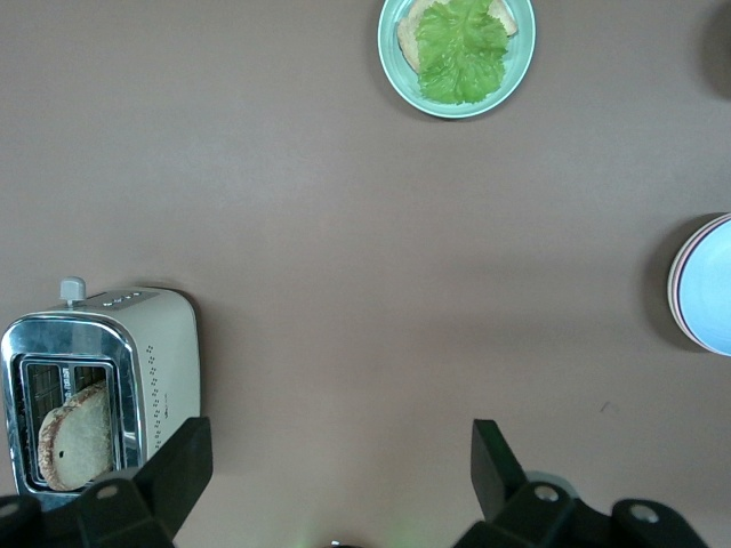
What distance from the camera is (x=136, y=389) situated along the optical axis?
47.9cm

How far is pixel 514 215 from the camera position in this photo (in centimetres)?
61.2

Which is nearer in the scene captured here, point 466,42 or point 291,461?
point 466,42

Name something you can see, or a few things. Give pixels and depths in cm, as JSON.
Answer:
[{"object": "blue plate", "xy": [714, 287], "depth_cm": 59.9}]

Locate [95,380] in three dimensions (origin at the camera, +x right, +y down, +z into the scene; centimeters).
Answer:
(-31.6, 11.8, 50.7)

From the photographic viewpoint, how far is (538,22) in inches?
22.55

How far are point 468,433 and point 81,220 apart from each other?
64.4 cm

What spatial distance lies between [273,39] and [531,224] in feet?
1.407

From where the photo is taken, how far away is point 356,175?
608 mm

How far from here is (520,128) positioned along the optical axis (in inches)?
23.39

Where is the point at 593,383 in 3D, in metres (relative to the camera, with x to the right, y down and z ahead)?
(0.330, 0.153, 0.648)

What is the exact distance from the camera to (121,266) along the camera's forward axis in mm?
635

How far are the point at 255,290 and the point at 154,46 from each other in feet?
1.162

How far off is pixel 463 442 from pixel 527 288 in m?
0.251

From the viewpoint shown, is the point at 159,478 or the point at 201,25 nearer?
the point at 159,478

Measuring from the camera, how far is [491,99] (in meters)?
0.575

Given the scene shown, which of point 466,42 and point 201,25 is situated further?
point 201,25

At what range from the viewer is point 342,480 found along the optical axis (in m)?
0.681
